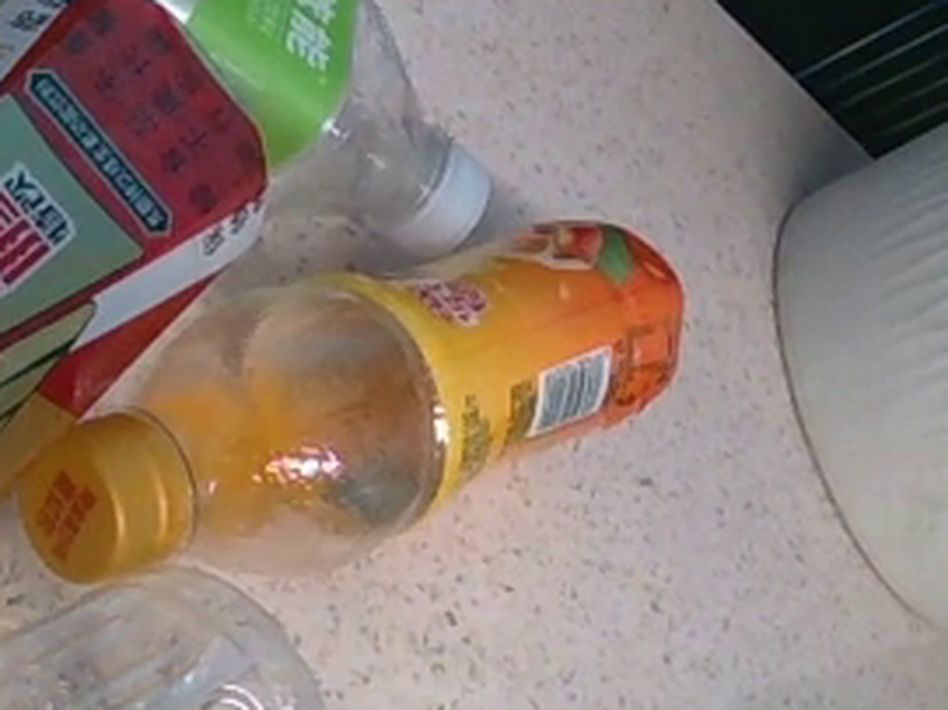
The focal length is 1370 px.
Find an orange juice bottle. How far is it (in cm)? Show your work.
Position in the image: (327, 403)
Edges: (311, 282), (395, 534)
Apparent span = √((395 − 311)² + (534 − 282)²) = 266 px
Actual span ≈ 5.8 cm
Distance from the camera = focal length × actual span ÷ apparent span = 1370 × 5.8 ÷ 266 = 29.9 cm
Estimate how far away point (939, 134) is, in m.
0.594
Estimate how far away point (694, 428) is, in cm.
50.5
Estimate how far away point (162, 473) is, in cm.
25.3
